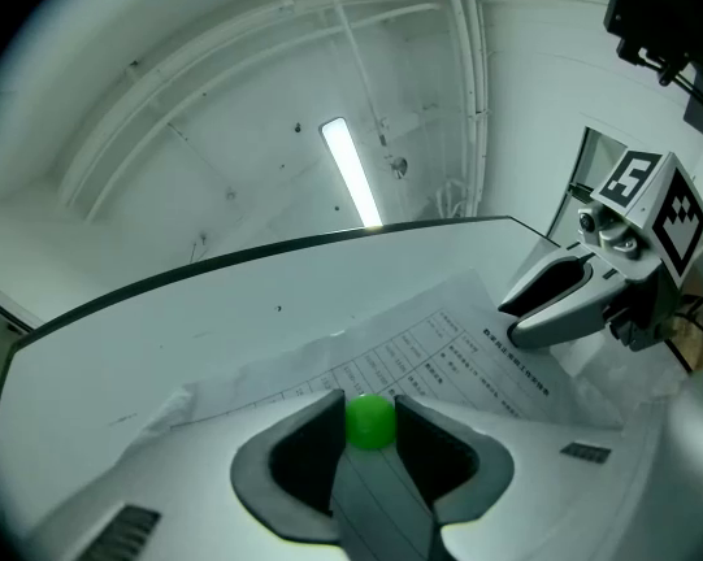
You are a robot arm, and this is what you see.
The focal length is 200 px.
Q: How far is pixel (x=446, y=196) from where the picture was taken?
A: The z-distance from the camera to pixel (x=446, y=196) is 255.8 cm.
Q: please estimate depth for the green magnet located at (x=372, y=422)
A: The camera sees the green magnet located at (x=372, y=422) at a depth of 9.5 cm.
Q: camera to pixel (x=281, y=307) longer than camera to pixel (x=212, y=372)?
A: Yes
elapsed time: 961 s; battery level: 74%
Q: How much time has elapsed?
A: The elapsed time is 961 s.
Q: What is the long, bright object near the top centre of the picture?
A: It is a ceiling light.
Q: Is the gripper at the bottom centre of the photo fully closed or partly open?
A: Partly open
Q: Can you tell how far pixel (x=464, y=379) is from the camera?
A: Pixel (x=464, y=379) sits 11.1 cm from the camera.
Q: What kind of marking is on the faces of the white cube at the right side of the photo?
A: Black-and-white square marker patterns
